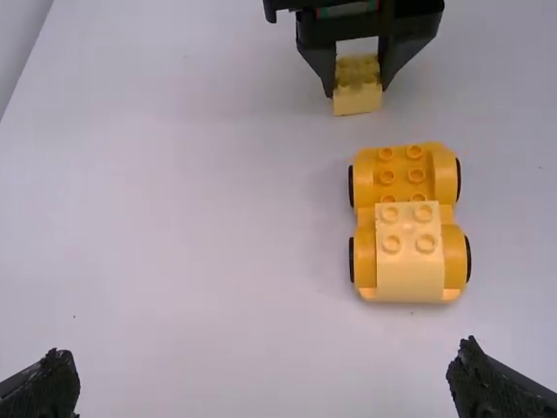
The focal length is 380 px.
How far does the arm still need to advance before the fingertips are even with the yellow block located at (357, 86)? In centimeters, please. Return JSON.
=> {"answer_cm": 20.0}
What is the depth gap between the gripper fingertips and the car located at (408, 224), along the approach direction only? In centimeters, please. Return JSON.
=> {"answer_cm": 10.3}
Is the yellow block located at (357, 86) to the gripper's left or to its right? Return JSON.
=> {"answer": "right"}
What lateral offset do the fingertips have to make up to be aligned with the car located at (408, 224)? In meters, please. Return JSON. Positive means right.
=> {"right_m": 0.076}
